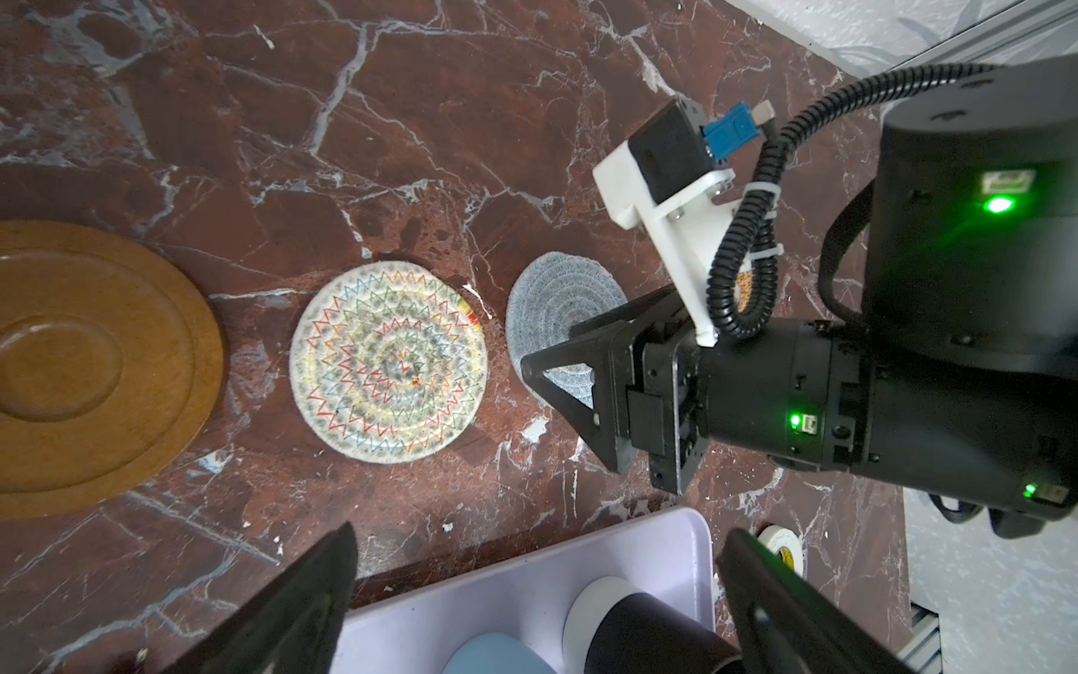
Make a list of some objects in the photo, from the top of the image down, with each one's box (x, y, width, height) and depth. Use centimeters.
1. colorful woven coaster: [290, 262, 197, 201], 21.3 cm
2. lavender plastic tray: [331, 507, 384, 167], 30.8 cm
3. black and white cup: [563, 576, 181, 98], 23.2 cm

